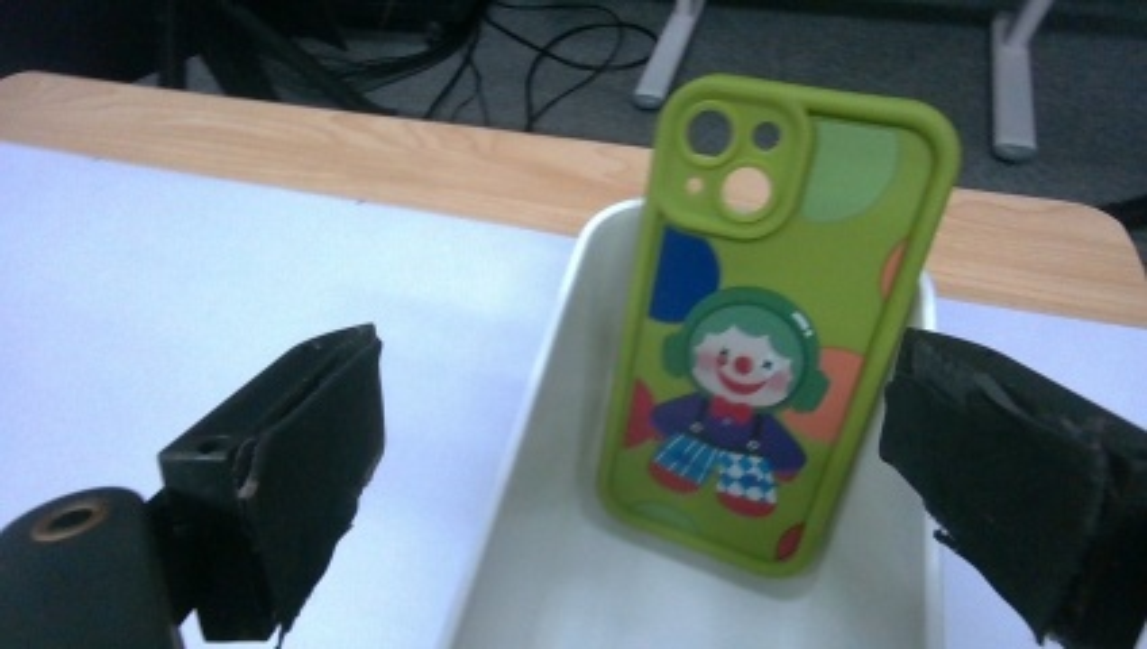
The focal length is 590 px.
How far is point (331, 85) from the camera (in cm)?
135.3
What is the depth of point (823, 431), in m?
0.174
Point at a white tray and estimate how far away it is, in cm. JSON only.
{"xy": [582, 585], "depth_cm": 20.6}
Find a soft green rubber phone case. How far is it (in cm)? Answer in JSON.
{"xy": [802, 179], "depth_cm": 15.3}
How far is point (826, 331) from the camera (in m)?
0.165
